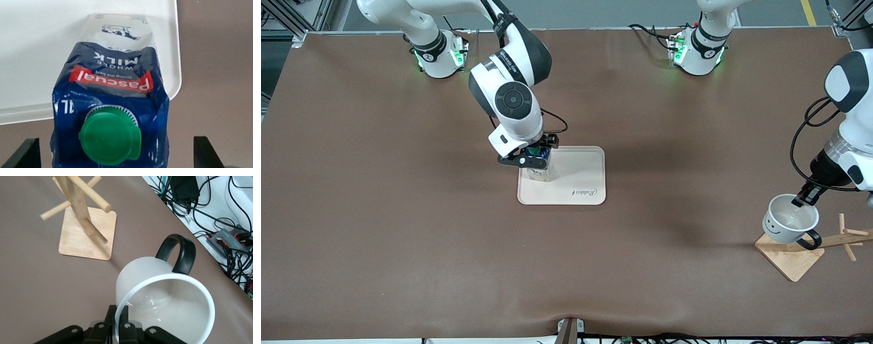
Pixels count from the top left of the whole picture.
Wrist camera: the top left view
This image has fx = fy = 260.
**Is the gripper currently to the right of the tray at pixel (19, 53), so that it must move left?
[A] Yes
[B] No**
A

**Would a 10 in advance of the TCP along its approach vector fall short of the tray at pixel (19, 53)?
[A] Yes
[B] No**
B

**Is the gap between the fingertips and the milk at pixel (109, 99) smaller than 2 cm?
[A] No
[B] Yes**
A

